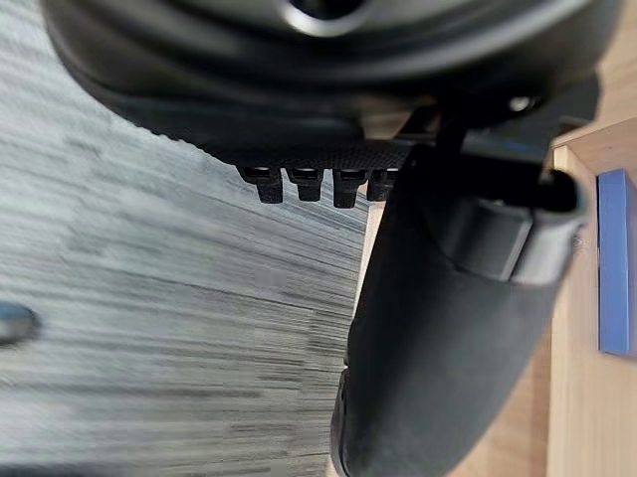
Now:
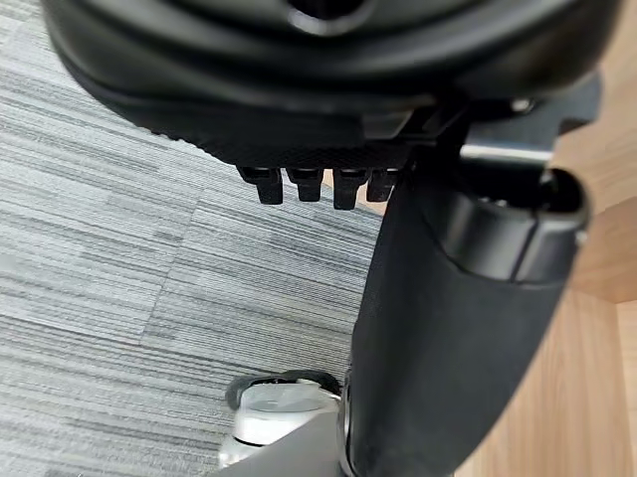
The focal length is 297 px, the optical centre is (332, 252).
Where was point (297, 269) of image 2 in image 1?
[229, 196]
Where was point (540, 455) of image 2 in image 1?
hidden
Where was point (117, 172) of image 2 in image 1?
[12, 60]
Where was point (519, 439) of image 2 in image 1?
hidden
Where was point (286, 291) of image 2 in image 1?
[218, 216]
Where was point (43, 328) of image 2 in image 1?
out of view
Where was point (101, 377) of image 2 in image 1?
[21, 292]
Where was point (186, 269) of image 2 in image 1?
[108, 184]
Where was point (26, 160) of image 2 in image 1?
out of view
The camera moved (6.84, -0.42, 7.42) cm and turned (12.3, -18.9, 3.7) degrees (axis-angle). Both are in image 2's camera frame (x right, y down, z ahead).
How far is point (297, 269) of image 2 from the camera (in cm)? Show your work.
In image 1: (229, 196)
Lens distortion: small
With the camera's turn undone = (229, 196) rotated by (-12.3, 18.9, -3.7) degrees = (331, 265)
Parallax in x = 331 - 297 = 34 px
Pixels from centre = 331 - 332 = -1 px
Depth = (focal length × move right - pixels from centre × move ahead) / parallax = (297 × 6.84 - (-1) × 7.42) / 34 = (2031.48 - (-7.42)) / 34 = 2038.9 / 34 = 60.0 cm
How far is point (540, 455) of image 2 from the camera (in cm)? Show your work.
In image 1: hidden, so can't triangulate
Depth by eye ≈ 53.1 cm
